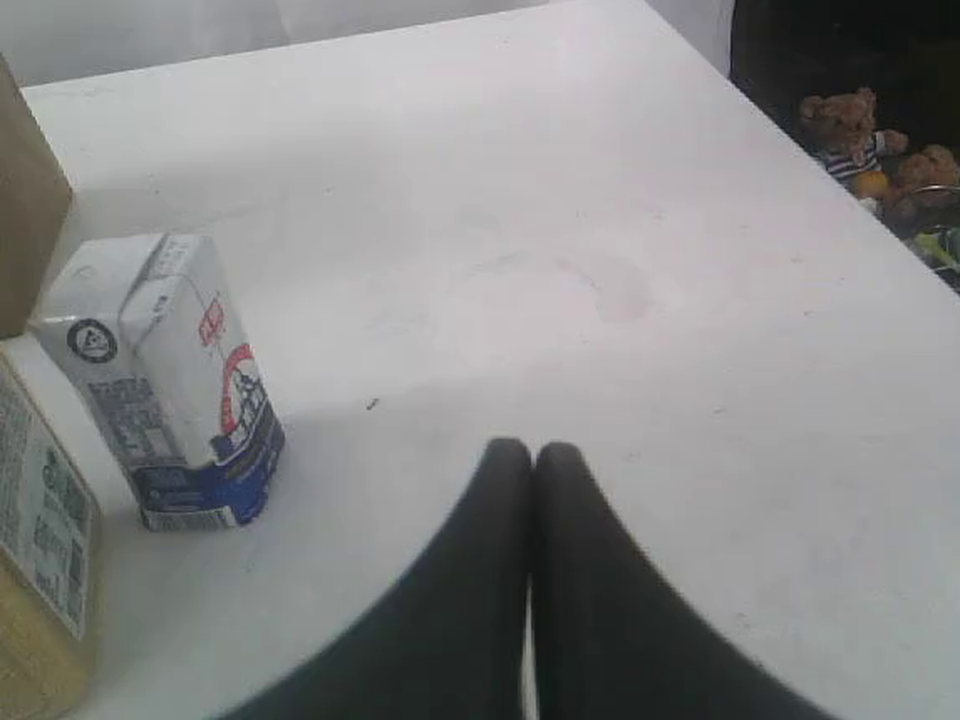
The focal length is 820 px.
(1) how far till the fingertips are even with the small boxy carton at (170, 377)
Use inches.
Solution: approx. 5.4 in
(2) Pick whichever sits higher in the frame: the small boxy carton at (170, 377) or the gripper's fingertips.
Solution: the small boxy carton at (170, 377)
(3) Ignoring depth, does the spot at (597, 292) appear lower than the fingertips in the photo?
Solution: no
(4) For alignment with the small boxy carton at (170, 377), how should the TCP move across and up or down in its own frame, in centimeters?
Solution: 11.4 cm left; 4.9 cm down
